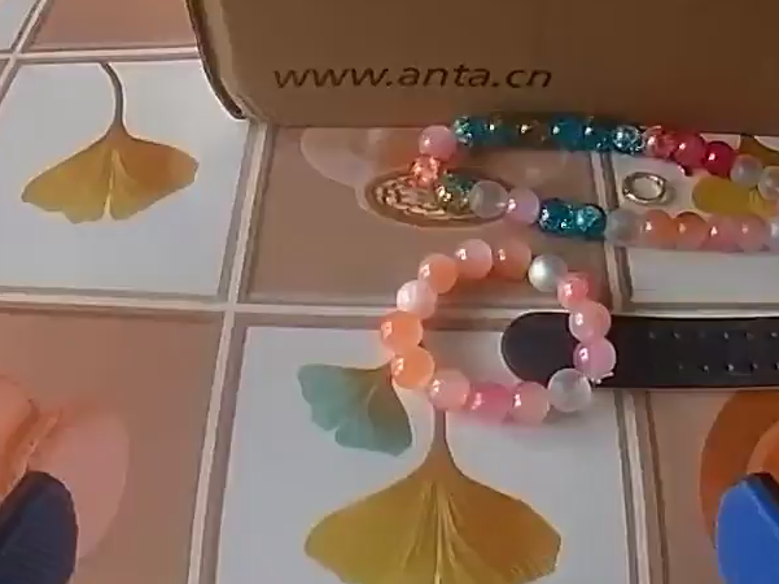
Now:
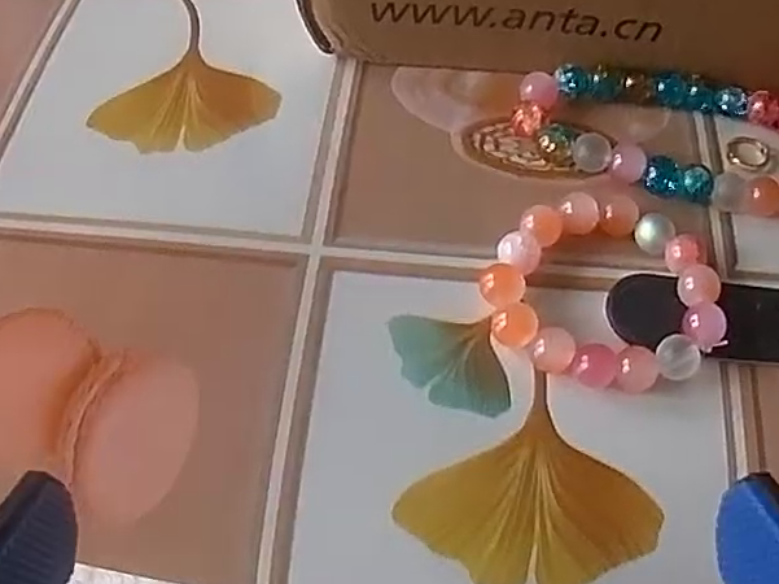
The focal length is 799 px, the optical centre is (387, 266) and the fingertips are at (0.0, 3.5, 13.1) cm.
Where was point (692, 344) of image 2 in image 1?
[582, 377]
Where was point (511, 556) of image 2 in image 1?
[416, 582]
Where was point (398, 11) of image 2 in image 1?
[300, 77]
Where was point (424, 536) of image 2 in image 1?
[335, 567]
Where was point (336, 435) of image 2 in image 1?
[252, 476]
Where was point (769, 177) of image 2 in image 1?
[662, 209]
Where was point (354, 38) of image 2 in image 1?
[262, 104]
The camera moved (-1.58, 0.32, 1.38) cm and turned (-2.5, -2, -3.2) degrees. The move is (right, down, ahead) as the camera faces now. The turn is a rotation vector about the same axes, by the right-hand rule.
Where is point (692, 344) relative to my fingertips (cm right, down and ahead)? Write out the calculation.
Same point in image 1: (582, 377)
Lens distortion: too large to triangulate
Depth by eye ≈ 16.1 cm
Right of the camera ≈ 6.5 cm
Down from the camera ≈ 1.7 cm
From the fingertips = (right, down, depth) − fingertips = (6.5, 1.7, 16.1) − (0.0, 3.5, 13.1) = (6.5, -1.8, 3.0) cm
Between the fingers? no
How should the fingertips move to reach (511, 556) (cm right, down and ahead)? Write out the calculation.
Same point in image 1: (416, 582)
Lens distortion: too large to triangulate
Depth by eye ≈ 14.5 cm
Right of the camera ≈ 2.4 cm
Down from the camera ≈ 5.5 cm
From the fingertips = (right, down, depth) − fingertips = (2.4, 5.5, 14.5) − (0.0, 3.5, 13.1) = (2.4, 2.0, 1.4) cm
Between the fingers? no
